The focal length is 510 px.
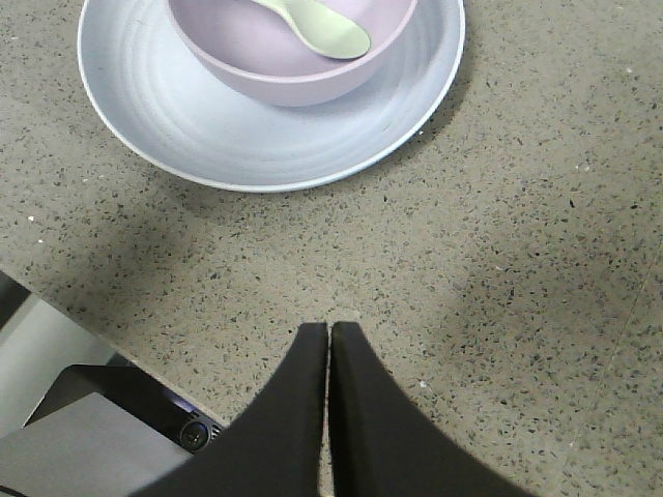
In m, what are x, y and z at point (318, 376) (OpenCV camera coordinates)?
(-0.002, 0.025, 0.091)

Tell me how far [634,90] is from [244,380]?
0.278 metres

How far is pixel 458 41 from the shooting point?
0.285 meters

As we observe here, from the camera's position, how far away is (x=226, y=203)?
28.5cm

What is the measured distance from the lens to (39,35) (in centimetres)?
33.4

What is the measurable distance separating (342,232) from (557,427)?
0.456ft

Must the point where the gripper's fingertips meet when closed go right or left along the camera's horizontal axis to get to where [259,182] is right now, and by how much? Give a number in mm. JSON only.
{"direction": "left", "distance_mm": 38}

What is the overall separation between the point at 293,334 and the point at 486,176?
13.8 centimetres

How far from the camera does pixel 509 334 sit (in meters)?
0.255

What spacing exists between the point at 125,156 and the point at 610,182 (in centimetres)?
27.3

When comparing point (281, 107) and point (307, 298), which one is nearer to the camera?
point (307, 298)

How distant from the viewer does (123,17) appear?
318mm

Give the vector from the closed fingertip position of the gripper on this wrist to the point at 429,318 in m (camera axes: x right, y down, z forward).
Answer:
(0.049, 0.013, 0.138)

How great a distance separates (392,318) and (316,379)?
173 millimetres

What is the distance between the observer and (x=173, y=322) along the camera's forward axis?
26.2cm

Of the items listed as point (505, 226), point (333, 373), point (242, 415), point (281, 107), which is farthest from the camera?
point (281, 107)

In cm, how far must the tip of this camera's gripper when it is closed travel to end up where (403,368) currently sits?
13.9

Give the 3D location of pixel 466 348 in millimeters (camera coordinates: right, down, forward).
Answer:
(66, 56, 253)

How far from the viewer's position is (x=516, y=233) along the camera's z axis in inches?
10.79

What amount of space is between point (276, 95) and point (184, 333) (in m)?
0.129

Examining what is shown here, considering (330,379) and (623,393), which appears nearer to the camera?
(330,379)

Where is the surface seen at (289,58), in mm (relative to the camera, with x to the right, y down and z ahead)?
(-26, -107, 313)

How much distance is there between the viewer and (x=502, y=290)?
10.35 inches

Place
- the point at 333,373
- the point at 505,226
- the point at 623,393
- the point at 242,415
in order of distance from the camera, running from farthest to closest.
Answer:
the point at 505,226
the point at 623,393
the point at 333,373
the point at 242,415

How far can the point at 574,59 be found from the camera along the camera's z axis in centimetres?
31.6

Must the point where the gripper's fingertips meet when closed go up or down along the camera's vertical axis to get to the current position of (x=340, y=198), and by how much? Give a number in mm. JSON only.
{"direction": "up", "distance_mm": 50}
